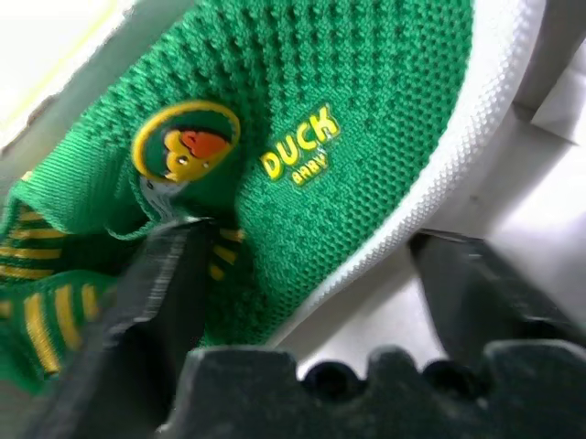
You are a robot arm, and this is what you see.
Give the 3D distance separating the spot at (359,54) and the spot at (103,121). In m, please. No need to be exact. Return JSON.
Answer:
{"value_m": 0.05}
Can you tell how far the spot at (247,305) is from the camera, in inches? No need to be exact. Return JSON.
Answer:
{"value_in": 4}
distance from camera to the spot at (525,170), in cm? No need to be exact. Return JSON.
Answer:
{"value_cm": 10}
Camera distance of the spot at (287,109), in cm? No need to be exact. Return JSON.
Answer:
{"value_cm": 8}
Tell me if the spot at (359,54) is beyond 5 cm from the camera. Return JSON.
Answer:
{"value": true}
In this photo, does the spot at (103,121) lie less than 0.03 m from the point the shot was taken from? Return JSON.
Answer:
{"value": false}
